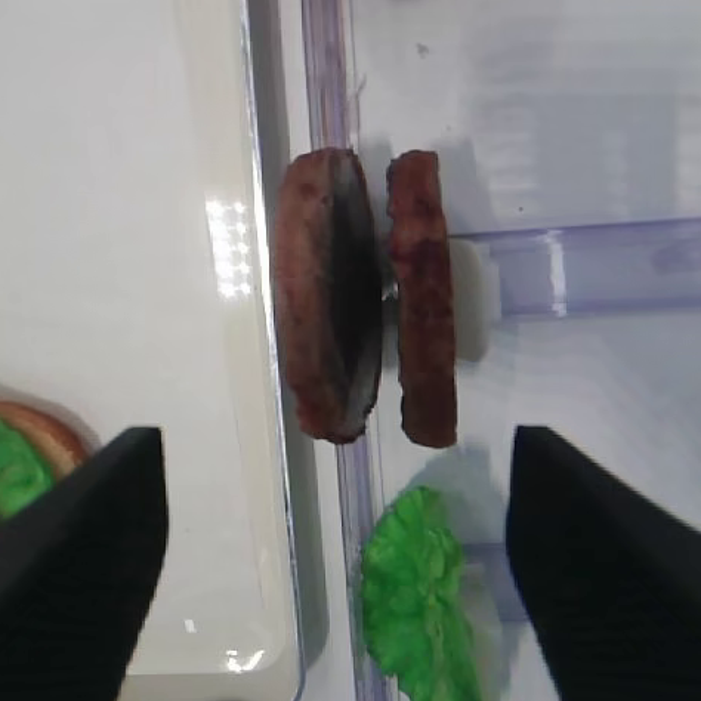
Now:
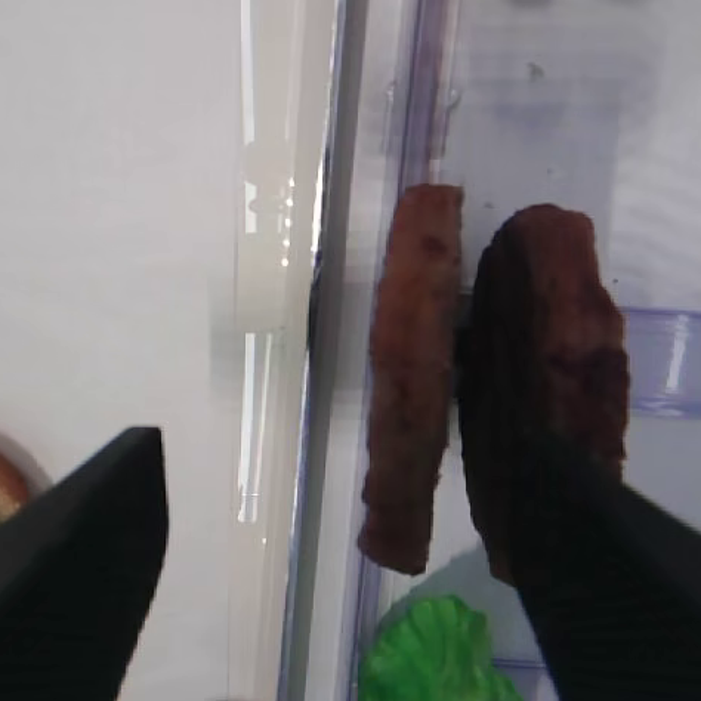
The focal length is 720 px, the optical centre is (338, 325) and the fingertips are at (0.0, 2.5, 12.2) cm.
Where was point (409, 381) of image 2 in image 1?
[292, 286]
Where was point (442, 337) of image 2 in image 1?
[314, 253]
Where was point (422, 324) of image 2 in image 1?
[298, 245]
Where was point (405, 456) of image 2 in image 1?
[302, 343]
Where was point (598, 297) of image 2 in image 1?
[427, 208]
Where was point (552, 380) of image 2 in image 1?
[395, 271]
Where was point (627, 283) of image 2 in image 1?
[530, 210]
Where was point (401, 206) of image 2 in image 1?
[289, 168]
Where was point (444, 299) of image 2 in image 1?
[314, 225]
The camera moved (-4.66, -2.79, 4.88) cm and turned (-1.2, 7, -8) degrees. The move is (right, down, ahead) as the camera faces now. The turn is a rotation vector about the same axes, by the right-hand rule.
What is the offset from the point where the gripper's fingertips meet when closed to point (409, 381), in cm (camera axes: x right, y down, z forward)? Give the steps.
In image 1: (292, 286)
Lens distortion: small
Corrected for the turn = (292, 286) rotated by (1.2, -7, 8) degrees = (210, 258)
Parallax in x = 210 - 409 = -199 px
Pixels from centre = 210 - 338 = -128 px
Depth = (focal length * move right - pixels from centre * move ahead) / parallax = (720 * (-4.66) - (-128) * 4.88) / (-199) = (-3355.2 - (-624.64)) / (-199) = -2730.56 / (-199) = 13.7 cm
Right of the camera = (x - centre x) * depth / focal length = (409 - 338) * 13.7 / 720 = 1.4 cm
Down from the camera = (y - centre y) * depth / focal length = (381 - 325) * 13.7 / 720 = 1.1 cm
Offset = (right, down, depth) - fingertips = (1.4, 1.1, 13.7) - (0.0, 2.5, 12.2) = (1.4, -1.4, 1.5) cm
Would the fingertips close on that exact spot? no
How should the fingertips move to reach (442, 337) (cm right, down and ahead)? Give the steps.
In image 1: (314, 253)
Lens distortion: small
Corrected for the turn = (314, 253) rotated by (1.2, -7, 8) degrees = (237, 228)
Parallax in x = 237 - 442 = -205 px
Pixels from centre = 237 - 338 = -101 px
Depth = (focal length * move right - pixels from centre * move ahead) / parallax = (720 * (-4.66) - (-101) * 4.88) / (-205) = (-3355.2 - (-492.88)) / (-205) = -2862.32 / (-205) = 14.0 cm
Right of the camera = (x - centre x) * depth / focal length = (442 - 338) * 14.0 / 720 = 2.0 cm
Down from the camera = (y - centre y) * depth / focal length = (337 - 325) * 14.0 / 720 = 0.2 cm
Offset = (right, down, depth) - fingertips = (2.0, 0.2, 14.0) - (0.0, 2.5, 12.2) = (2.0, -2.3, 1.8) cm
Would the fingertips close on that exact spot? no
